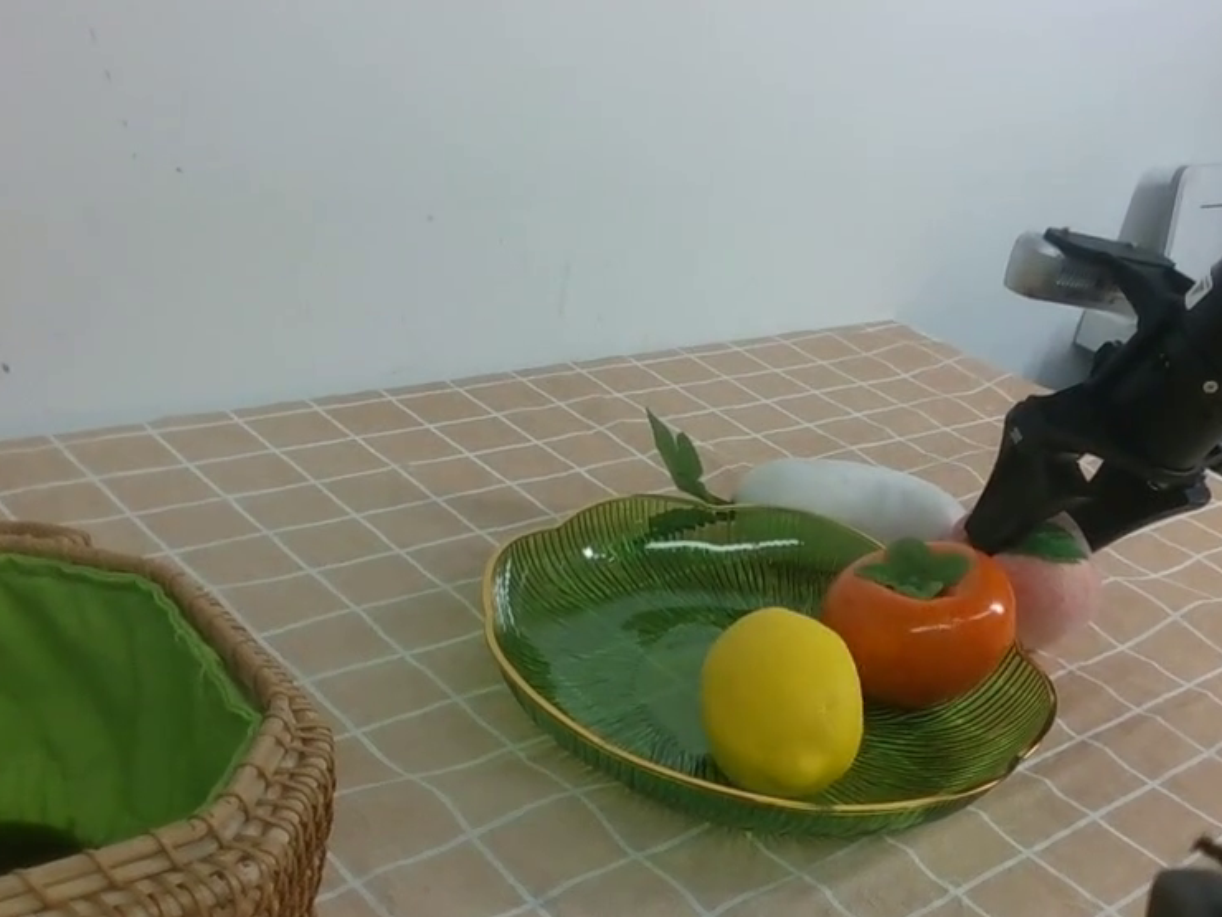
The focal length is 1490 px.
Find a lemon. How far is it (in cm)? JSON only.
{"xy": [776, 673], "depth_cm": 56.2}
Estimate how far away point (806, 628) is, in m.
0.578
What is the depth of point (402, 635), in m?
0.632
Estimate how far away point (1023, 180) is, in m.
1.144
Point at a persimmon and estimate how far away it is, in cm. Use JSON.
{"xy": [915, 610], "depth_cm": 62.0}
